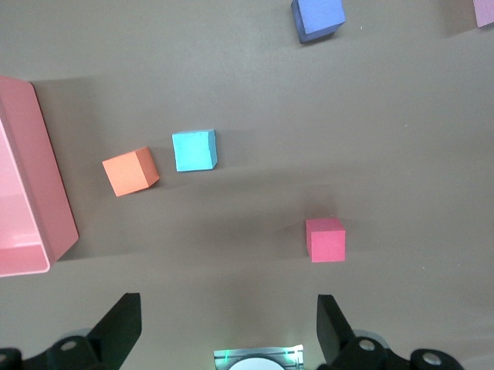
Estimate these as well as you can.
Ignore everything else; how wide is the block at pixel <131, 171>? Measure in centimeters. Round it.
8 cm.
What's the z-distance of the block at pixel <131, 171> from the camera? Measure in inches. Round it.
19 in.
